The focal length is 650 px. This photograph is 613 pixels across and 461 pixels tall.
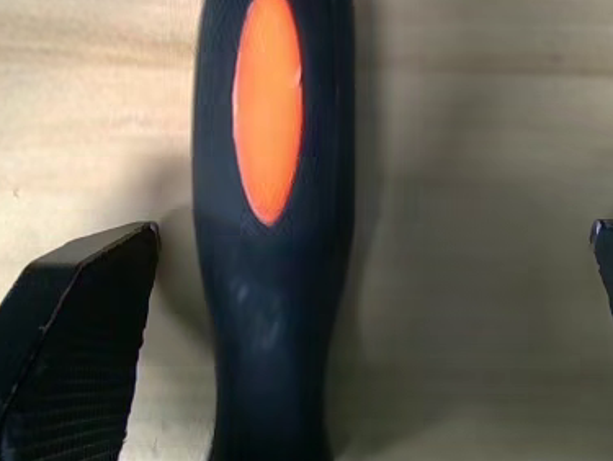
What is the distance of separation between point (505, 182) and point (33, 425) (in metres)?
0.081

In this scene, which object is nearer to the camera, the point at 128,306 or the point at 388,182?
the point at 128,306

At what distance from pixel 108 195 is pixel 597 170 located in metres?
0.084

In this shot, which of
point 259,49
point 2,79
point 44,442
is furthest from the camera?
point 2,79

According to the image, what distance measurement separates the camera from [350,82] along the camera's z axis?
97mm

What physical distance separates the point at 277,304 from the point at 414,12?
0.058 meters

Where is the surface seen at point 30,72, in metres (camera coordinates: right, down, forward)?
(-0.048, -0.028, 0.111)

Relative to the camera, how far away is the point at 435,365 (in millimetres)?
106

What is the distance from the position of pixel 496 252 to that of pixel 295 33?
0.049 metres

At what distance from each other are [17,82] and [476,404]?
9.5 cm

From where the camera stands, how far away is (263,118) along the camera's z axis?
9.1 centimetres

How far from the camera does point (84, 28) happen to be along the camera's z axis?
0.367ft

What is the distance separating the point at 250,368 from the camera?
9.3 cm

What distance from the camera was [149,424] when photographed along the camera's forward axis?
4.14 inches

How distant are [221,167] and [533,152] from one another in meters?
0.055

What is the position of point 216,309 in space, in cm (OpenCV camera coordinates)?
(-1.3, 1.2, 9.6)

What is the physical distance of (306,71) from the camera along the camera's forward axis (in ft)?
0.301

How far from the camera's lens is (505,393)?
0.105m

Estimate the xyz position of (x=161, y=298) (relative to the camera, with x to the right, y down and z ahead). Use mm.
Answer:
(-24, 11, 107)

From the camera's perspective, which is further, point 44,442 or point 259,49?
point 259,49

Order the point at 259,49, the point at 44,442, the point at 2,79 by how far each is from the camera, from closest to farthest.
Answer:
the point at 44,442
the point at 259,49
the point at 2,79

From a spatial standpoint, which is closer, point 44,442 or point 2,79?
point 44,442

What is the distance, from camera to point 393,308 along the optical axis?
107 millimetres
